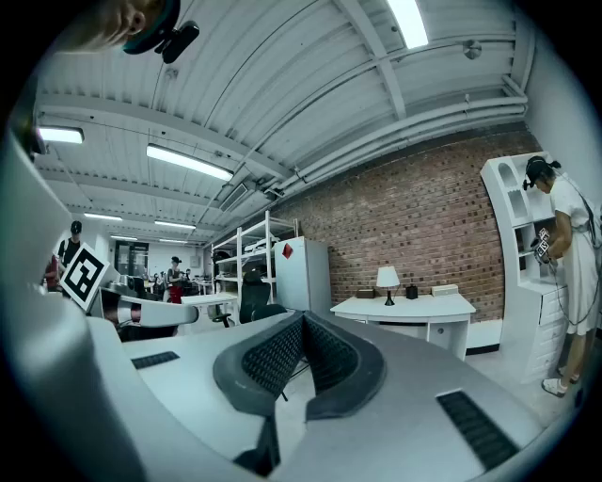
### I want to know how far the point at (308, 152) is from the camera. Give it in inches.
~81.5 inches

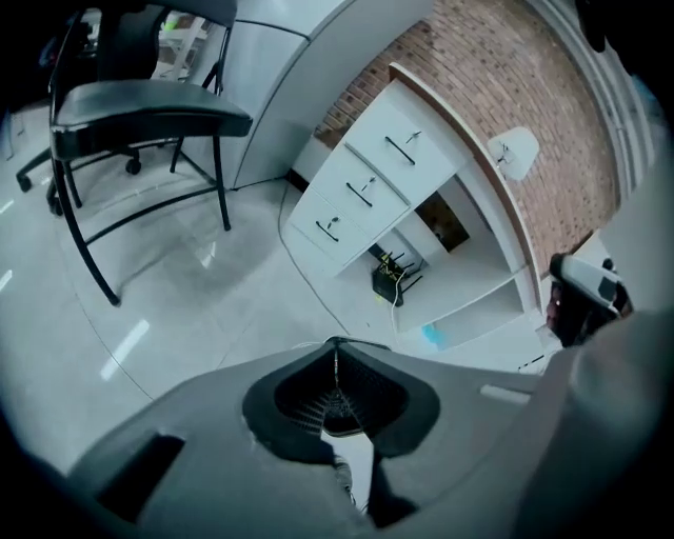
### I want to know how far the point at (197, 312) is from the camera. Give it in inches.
~13.4 inches

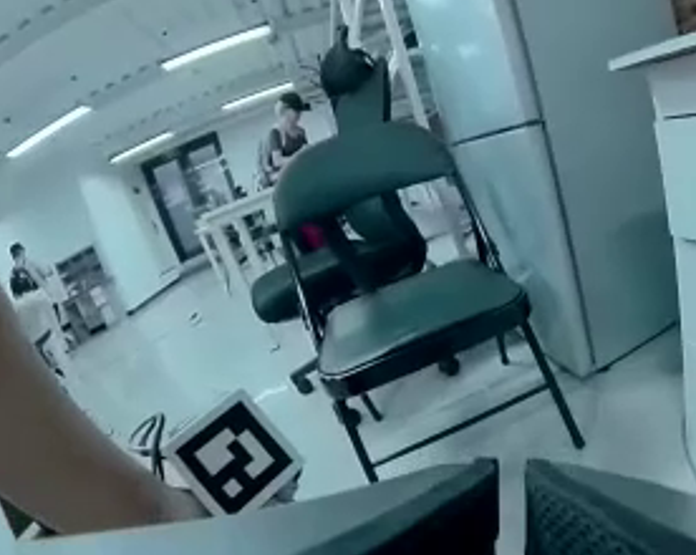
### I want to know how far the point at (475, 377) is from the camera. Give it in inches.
~44.2 inches

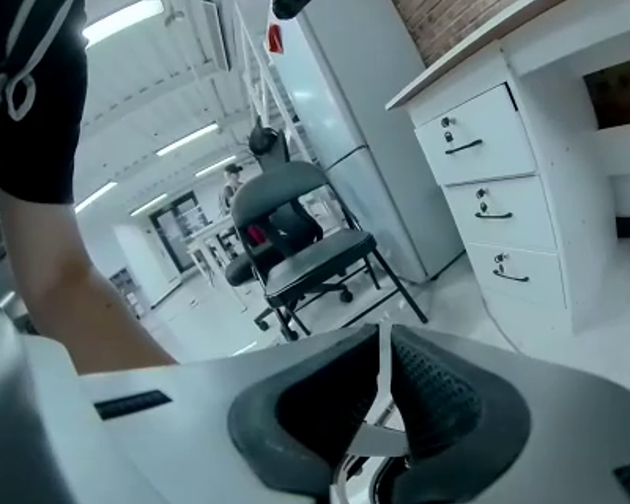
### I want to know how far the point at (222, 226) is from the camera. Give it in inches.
~79.2 inches

